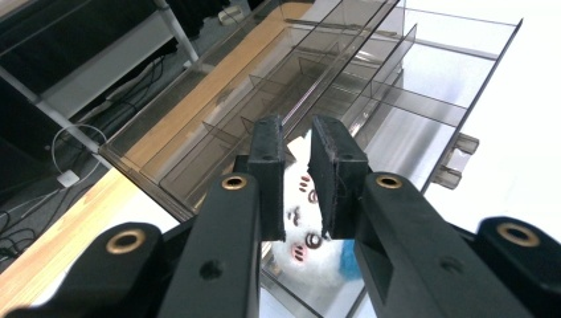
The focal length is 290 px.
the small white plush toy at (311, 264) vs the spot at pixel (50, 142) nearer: small white plush toy at (311, 264)
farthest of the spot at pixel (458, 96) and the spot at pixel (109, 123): spot at pixel (109, 123)
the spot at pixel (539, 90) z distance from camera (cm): 26.0
